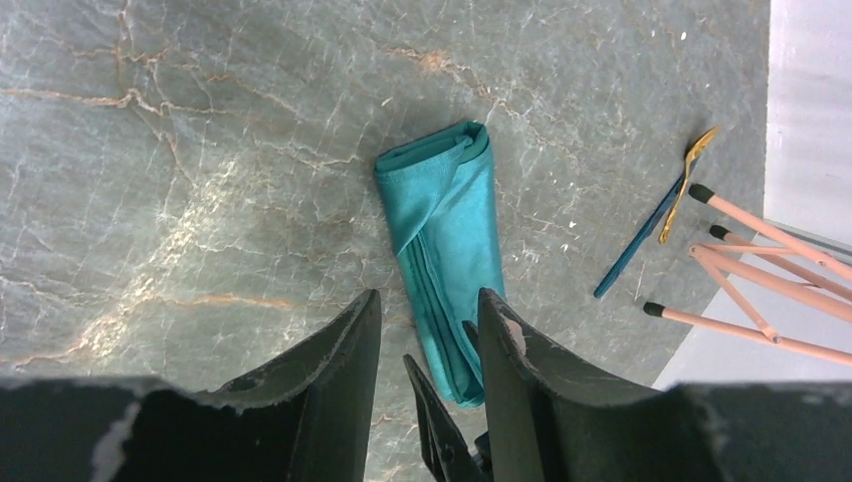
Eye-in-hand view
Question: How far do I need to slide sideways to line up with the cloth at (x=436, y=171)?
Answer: right by 0.5 cm

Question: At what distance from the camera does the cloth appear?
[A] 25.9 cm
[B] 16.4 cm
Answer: A

